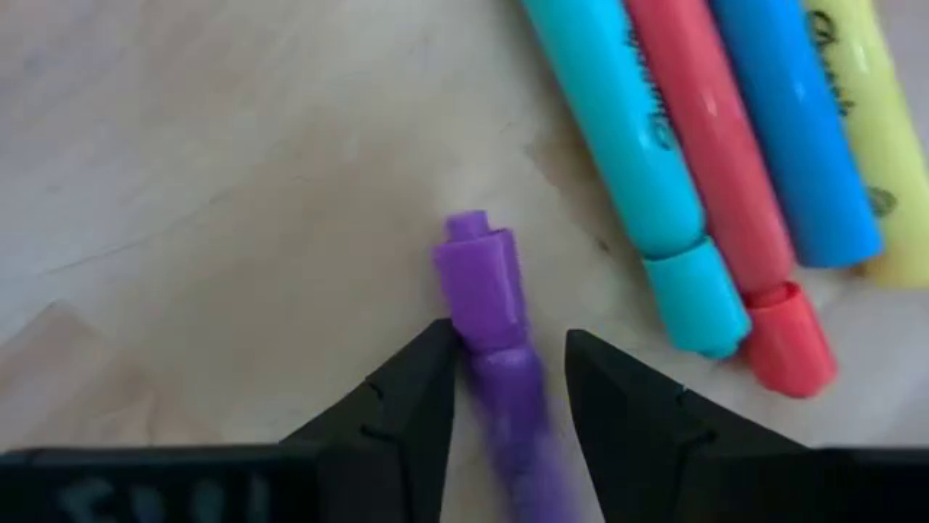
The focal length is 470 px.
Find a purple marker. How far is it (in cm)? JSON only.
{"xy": [494, 327], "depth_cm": 9.6}
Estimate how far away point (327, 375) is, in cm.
10.5
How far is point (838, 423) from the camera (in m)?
0.136
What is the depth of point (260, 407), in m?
0.103
